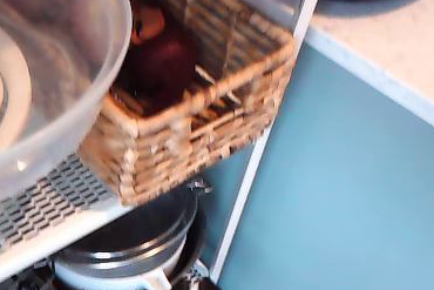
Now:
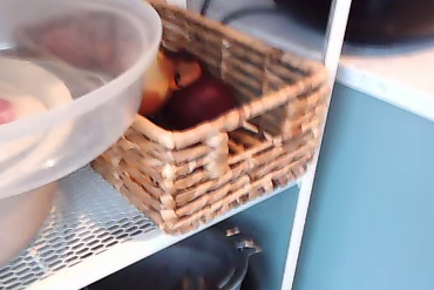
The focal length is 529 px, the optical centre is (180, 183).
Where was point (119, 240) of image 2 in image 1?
[76, 208]
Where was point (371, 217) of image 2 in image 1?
[318, 171]
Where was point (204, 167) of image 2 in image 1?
[166, 148]
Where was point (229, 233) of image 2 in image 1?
hidden
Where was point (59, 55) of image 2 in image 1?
[10, 5]
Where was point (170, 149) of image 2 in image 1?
[133, 137]
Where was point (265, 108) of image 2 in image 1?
[231, 88]
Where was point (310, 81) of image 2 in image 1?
[277, 56]
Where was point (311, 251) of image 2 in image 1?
[257, 190]
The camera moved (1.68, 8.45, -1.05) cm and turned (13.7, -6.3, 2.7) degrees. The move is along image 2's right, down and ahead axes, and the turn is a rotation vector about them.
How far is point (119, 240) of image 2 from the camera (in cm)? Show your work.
In image 1: (76, 208)
Lens distortion: small
With the camera's turn undone = (76, 208) rotated by (-13.7, 6.3, -2.7) degrees = (137, 341)
Parallax in y = 341 - 240 = 101 px
Pixels from centre = 341 - 183 = 158 px
Depth = (focal length * move down - pixels from centre * move ahead) / parallax = (529 * 8.45 - 158 * (-1.05)) / 101 = (4470.05 - (-165.9)) / 101 = 4635.95 / 101 = 45.9 cm
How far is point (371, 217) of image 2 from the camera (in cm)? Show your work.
In image 1: (318, 171)
Lens distortion: small
With the camera's turn undone = (318, 171) rotated by (-13.7, 6.3, -2.7) degrees = (389, 293)
Parallax in y = 293 - 217 = 76 px
Pixels from centre = 293 - 183 = 110 px
Depth = (focal length * move down - pixels from centre * move ahead) / parallax = (529 * 8.45 - 110 * (-1.05)) / 76 = (4470.05 - (-115.5)) / 76 = 4585.55 / 76 = 60.3 cm
